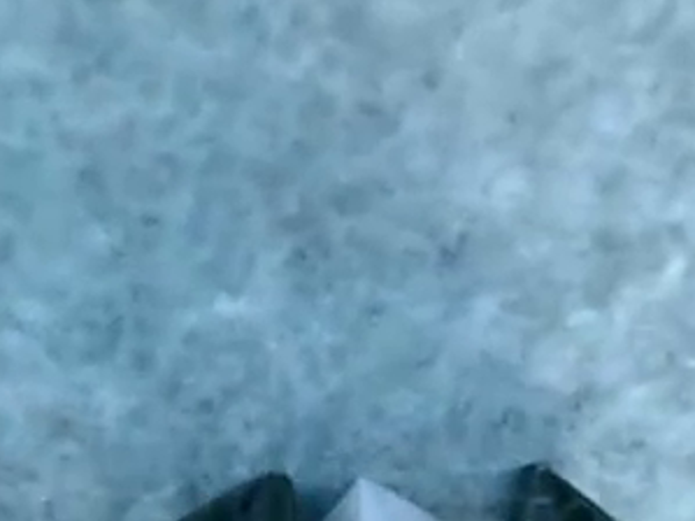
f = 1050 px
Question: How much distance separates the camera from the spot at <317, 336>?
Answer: 0.107 m

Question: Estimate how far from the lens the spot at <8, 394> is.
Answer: 0.110 m

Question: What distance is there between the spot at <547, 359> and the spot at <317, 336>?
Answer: 0.024 m

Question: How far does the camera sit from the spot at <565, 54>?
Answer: 0.095 m

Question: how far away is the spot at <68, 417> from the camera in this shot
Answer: 0.112 m

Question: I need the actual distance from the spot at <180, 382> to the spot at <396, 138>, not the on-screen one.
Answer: 0.035 m

